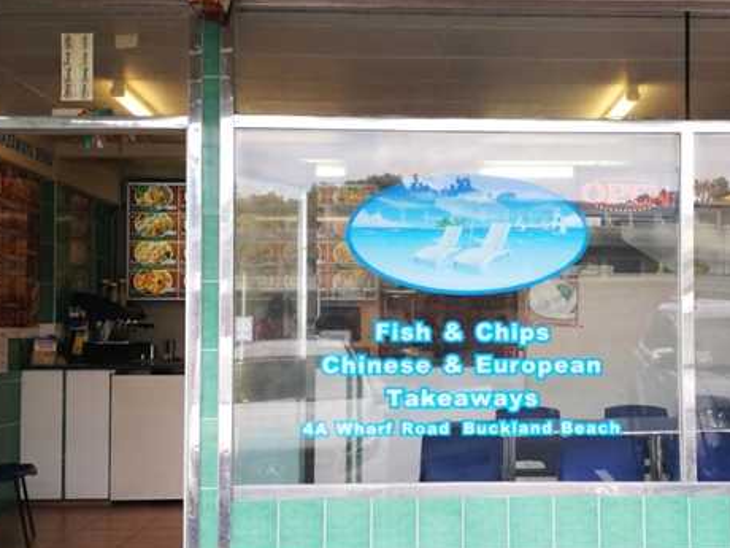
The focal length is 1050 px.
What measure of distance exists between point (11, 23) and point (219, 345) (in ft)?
6.24

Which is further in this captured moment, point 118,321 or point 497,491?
point 118,321

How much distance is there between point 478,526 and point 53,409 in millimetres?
4350

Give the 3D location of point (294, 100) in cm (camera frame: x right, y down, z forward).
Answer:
(-33, -82, 508)

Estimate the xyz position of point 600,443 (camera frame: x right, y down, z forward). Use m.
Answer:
(1.13, 0.82, 4.97)

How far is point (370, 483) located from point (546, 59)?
2.21 m

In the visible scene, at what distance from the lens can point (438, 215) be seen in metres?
5.08

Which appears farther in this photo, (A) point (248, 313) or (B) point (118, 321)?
(B) point (118, 321)

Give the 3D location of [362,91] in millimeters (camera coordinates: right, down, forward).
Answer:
(-7, -877, 5114)

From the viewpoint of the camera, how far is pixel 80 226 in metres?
9.97

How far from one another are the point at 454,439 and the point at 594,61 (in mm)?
1955

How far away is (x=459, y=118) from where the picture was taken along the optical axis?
502 centimetres

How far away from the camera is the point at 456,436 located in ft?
16.5

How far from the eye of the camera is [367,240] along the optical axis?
509cm

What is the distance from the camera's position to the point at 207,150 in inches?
199

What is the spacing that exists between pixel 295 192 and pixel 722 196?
80.7 inches

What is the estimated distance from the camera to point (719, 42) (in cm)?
500

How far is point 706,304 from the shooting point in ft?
16.2

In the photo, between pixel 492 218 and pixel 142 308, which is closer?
pixel 492 218

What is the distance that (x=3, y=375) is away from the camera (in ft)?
23.6

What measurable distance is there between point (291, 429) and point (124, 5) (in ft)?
7.18
